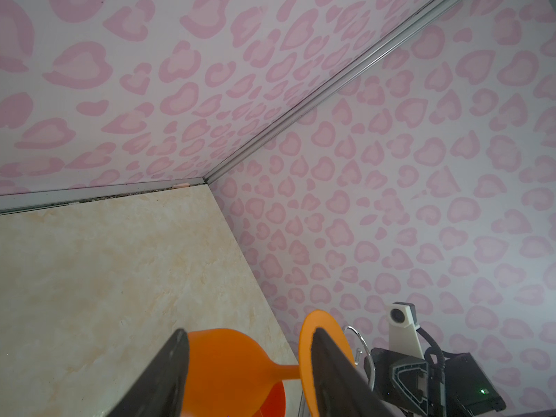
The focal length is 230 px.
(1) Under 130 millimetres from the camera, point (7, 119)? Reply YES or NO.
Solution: NO
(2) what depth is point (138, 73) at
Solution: The depth is 278 millimetres.
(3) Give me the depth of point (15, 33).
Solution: 167 millimetres, roughly.
